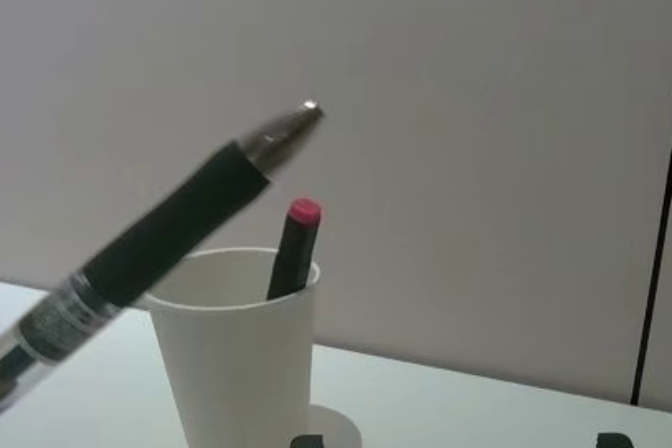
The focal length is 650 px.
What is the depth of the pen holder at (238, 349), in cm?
31.1
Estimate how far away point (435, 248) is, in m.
0.447
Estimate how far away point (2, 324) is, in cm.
53.4
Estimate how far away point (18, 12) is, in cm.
49.6
